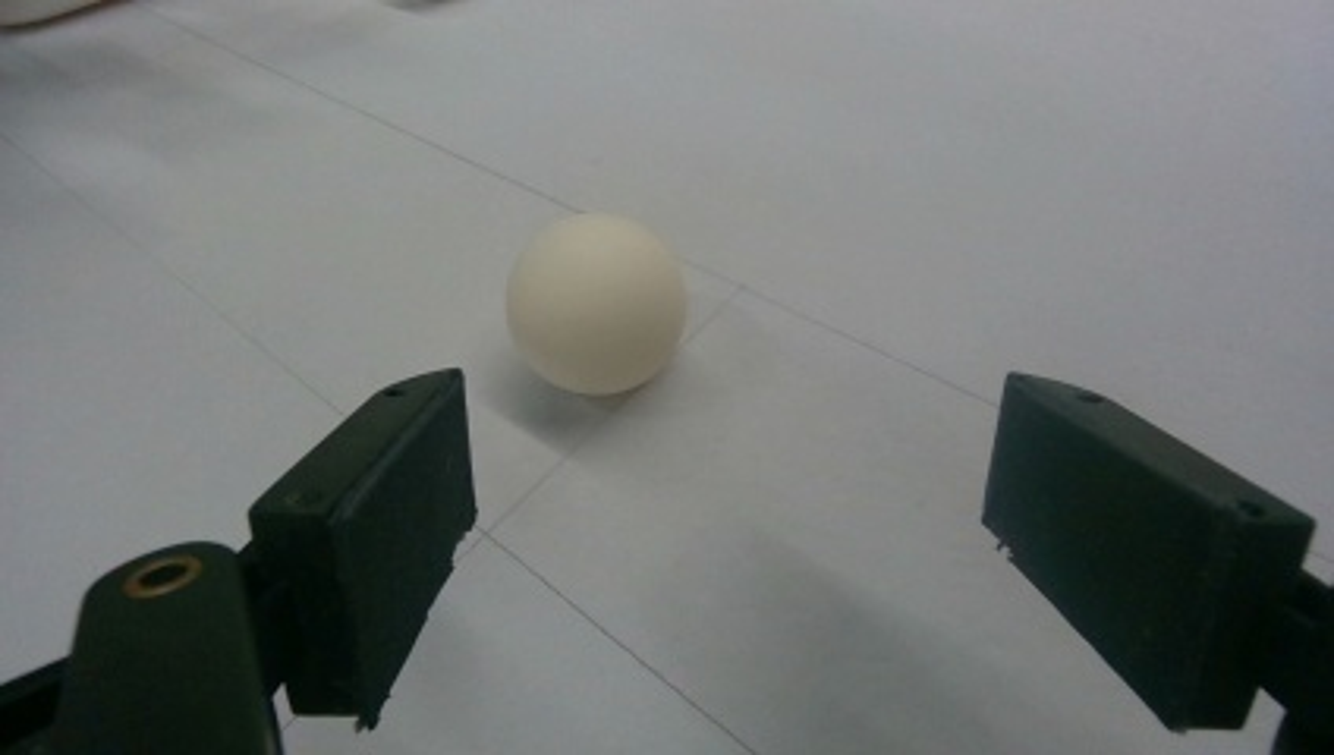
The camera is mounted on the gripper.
Is the white ball at pixel (596, 297)'s width under 3 inches? Yes or no?

yes

Can you tell how far the white ball at pixel (596, 297) is from the camera? Roughly is fine. Reply in plain English.

In camera coordinates, the white ball at pixel (596, 297) has a depth of 6 inches.

